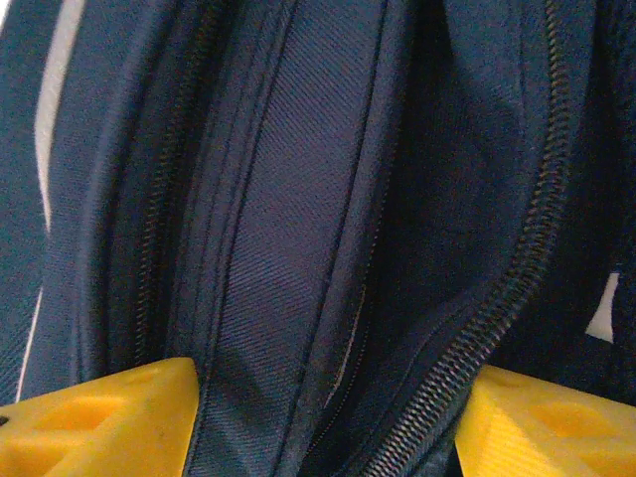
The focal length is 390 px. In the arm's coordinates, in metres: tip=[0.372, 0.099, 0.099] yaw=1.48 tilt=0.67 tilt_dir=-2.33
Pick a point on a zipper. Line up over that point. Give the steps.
Zipper: at (453, 372)
Going straight down, the gripper lands at: (321, 378)
Error right in the image ≈ 0.031 m
Error up in the image ≈ 0.011 m
Image right, in the arm's axes = (cos(yaw), sin(yaw)) = (cos(1.48), sin(1.48)) = (0.091, 0.996)
Image up, in the arm's axes = (-sin(yaw), cos(yaw)) = (-0.996, 0.091)
Move = error right × image right + error up × image up = 0.031 × (0.091, 0.996) + 0.011 × (-0.996, 0.091) = (-0.008, 0.032) m
Goal = tip + move = (0.372, 0.099) + (-0.008, 0.032) = (0.364, 0.131) m
Length of the move = √((-0.008)² + 0.032²) = 0.033 m
Lined up to begin with (within 0.02 m)? 0.033 ≥ 0.02, so no
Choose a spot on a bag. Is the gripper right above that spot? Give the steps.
Bag: at (350, 203)
Going straight down, the gripper lands at: (321, 378)
Error right in the image ≈ 0.010 m
Error up in the image ≈ 0.042 m
Image right, in the arm's axes = (cos(yaw), sin(yaw)) = (cos(1.48), sin(1.48)) = (0.091, 0.996)
Image up, in the arm's axes = (-sin(yaw), cos(yaw)) = (-0.996, 0.091)
Move = error right × image right + error up × image up = 0.010 × (0.091, 0.996) + 0.042 × (-0.996, 0.091) = (-0.041, 0.014) m
Goal = tip + move = (0.372, 0.099) + (-0.041, 0.014) = (0.331, 0.113) m
Length of the move = √((-0.041)² + 0.014²) = 0.043 m
Lined up (within 0.02 m)? 0.043 ≥ 0.02, so no
